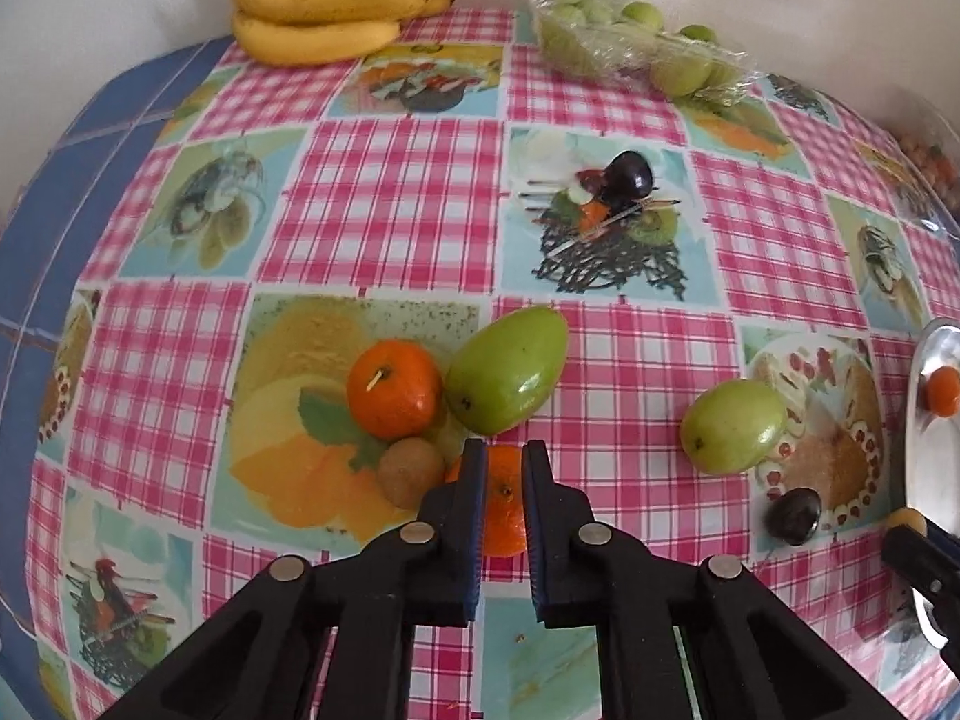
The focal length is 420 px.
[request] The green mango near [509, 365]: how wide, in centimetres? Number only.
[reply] 3.6
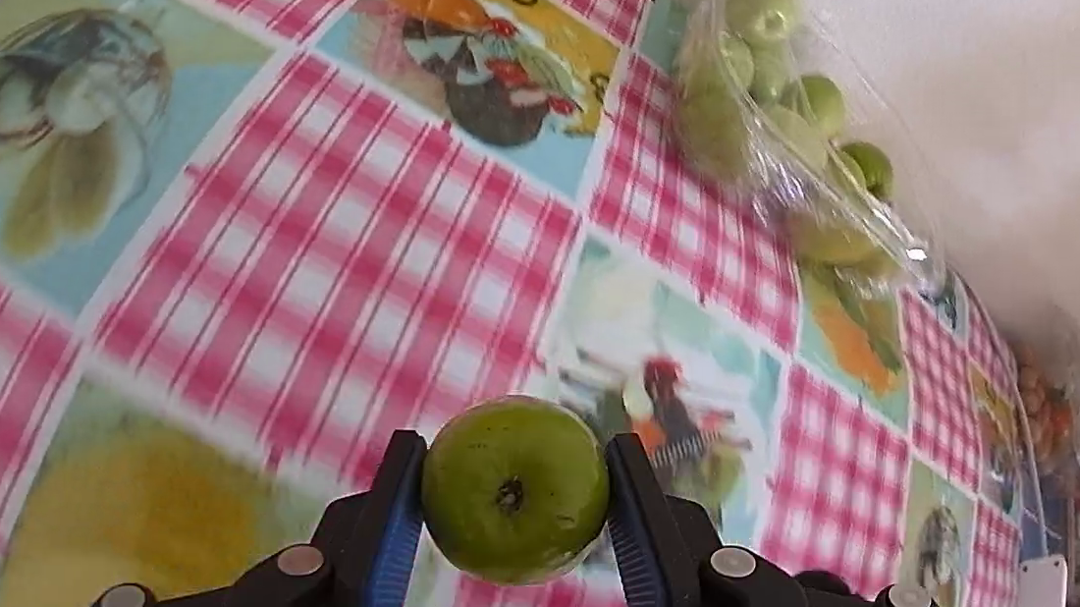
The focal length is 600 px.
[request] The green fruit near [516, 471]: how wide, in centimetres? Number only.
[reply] 3.4
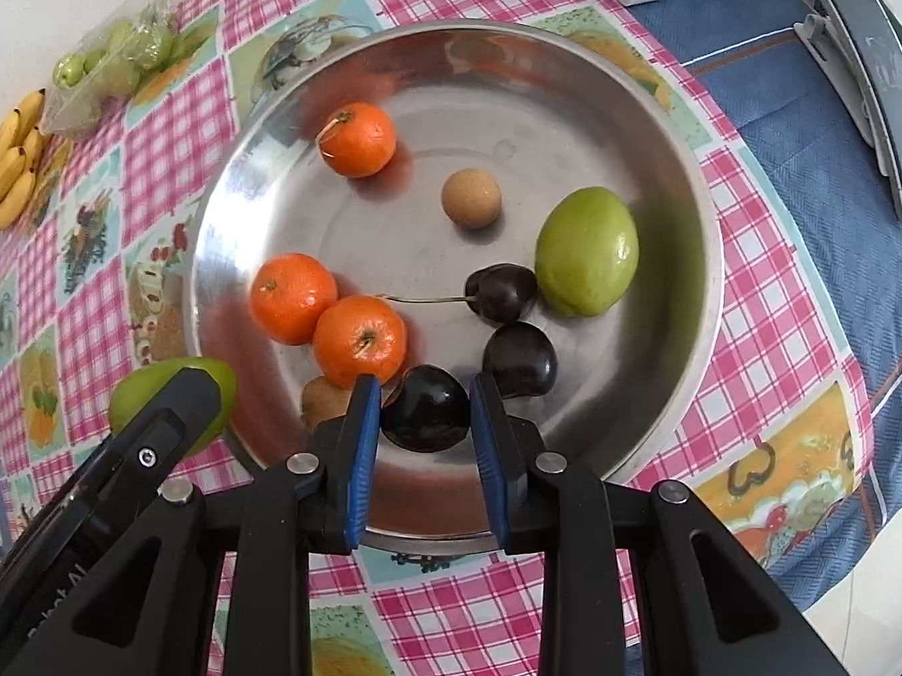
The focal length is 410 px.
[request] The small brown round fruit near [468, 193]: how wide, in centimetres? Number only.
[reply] 2.5
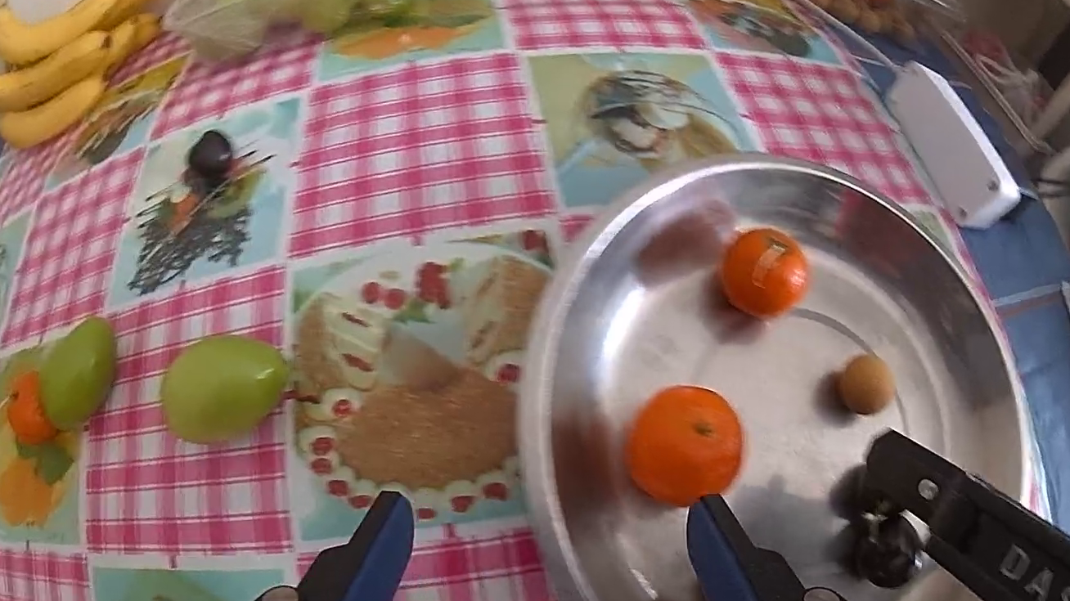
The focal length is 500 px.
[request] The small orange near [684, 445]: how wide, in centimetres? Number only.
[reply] 3.7
